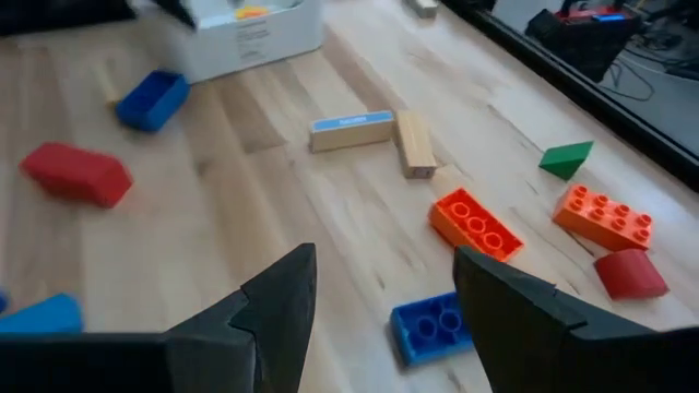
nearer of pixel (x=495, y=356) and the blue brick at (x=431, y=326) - Pixel (x=495, y=356).
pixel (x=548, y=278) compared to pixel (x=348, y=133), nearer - Pixel (x=548, y=278).
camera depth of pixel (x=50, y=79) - 14.2in.
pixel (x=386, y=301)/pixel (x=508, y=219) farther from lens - Pixel (x=508, y=219).
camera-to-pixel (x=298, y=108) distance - 14.1in.
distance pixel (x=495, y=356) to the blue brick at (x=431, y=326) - 5.4in.
